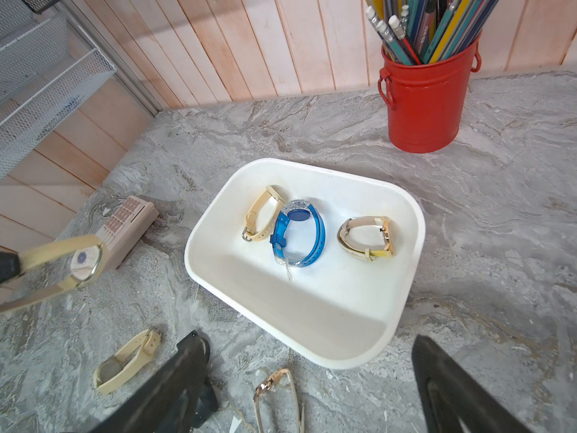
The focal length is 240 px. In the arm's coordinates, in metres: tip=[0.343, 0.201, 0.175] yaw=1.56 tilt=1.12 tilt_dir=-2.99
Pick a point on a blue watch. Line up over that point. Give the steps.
Blue watch: pixel (298, 209)
Spot straight below the gripper: (371, 381)
Error right in the picture ≈ -0.064 m
Error up in the picture ≈ 0.170 m
Picture right, in the arm's axes = (cos(yaw), sin(yaw)) = (cos(1.56), sin(1.56)) = (0.011, 1.000)
Picture up, in the arm's axes = (-sin(yaw), cos(yaw)) = (-1.000, 0.011)
Move = error right · picture right + error up · picture up = -0.064 · (0.011, 1.000) + 0.170 · (-1.000, 0.011) = (-0.171, -0.062) m
Target = tip + move = (0.343, 0.201) + (-0.171, -0.062) = (0.172, 0.139) m
Distance to move = √((-0.171)² + (-0.062)²) = 0.182 m
Lined up before the move (within 0.02 m)? 0.182 ≥ 0.02, so no
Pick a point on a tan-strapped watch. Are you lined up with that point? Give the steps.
Tan-strapped watch: pixel (113, 373)
Spot straight below the gripper: (371, 381)
Error right in the picture ≈ -0.304 m
Error up in the picture ≈ 0.010 m
Picture right, in the arm's axes = (cos(yaw), sin(yaw)) = (cos(1.56), sin(1.56)) = (0.011, 1.000)
Picture up, in the arm's axes = (-sin(yaw), cos(yaw)) = (-1.000, 0.011)
Move = error right · picture right + error up · picture up = -0.304 · (0.011, 1.000) + 0.010 · (-1.000, 0.011) = (-0.013, -0.304) m
Target = tip + move = (0.343, 0.201) + (-0.013, -0.304) = (0.330, -0.103) m
Distance to move = √((-0.013)² + (-0.304)²) = 0.304 m
Lined up (within 0.02 m)? 0.304 ≥ 0.02, so no
